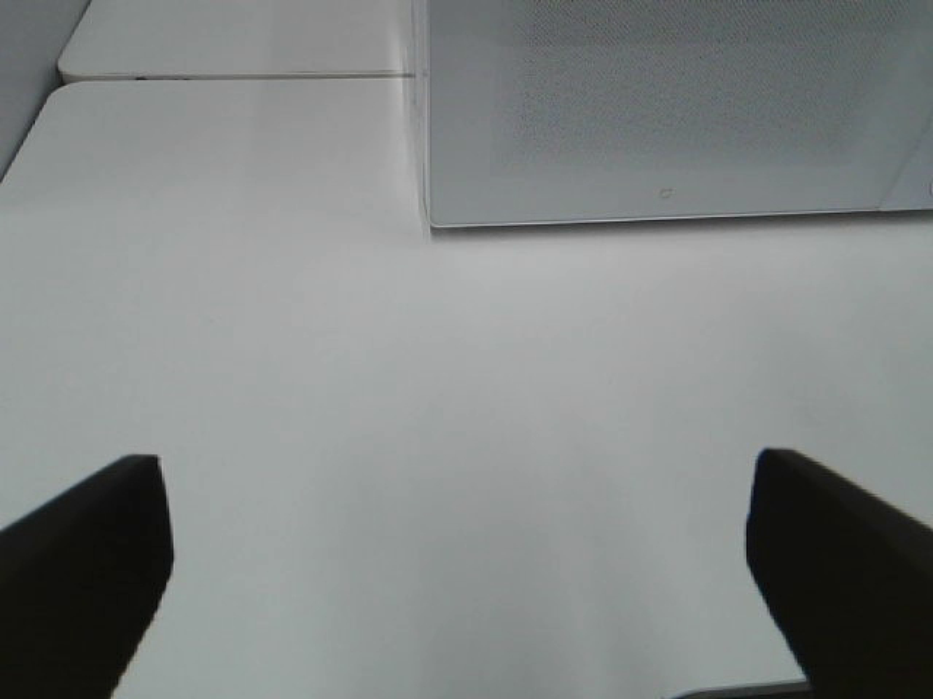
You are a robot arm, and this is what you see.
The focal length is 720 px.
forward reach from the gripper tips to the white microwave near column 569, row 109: 14.6 inches
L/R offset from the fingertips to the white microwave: right 2.8 inches
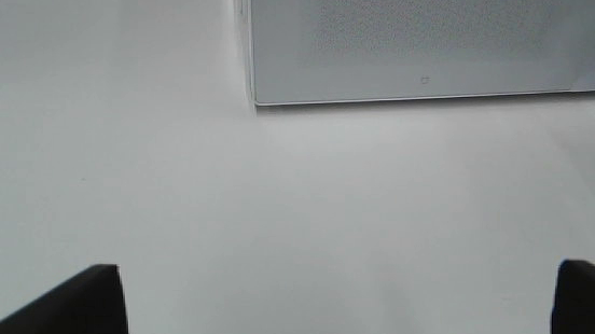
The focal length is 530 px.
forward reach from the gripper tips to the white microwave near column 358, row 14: 14.2 inches
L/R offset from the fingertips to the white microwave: right 0.7 inches
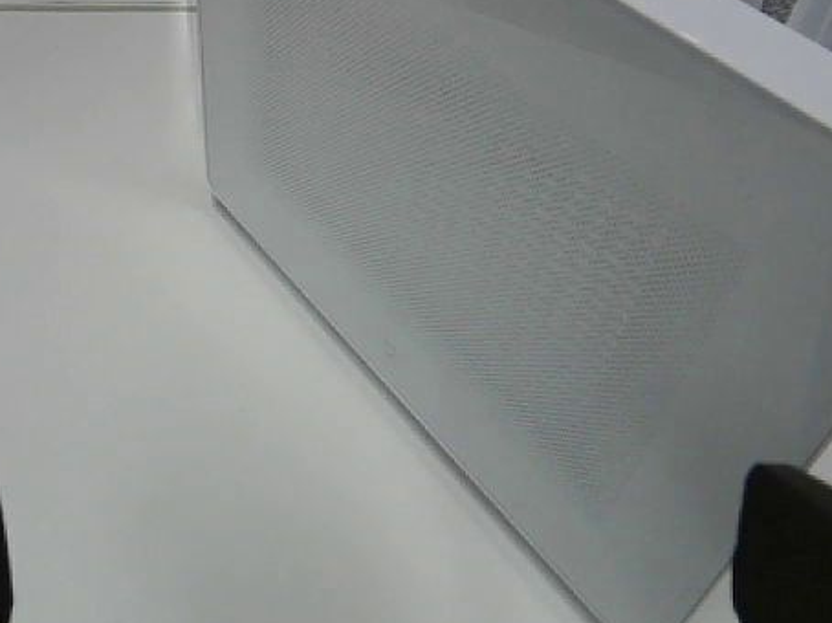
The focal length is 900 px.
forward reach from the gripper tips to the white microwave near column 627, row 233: 6.1 inches
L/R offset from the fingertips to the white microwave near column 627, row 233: right 3.0 inches
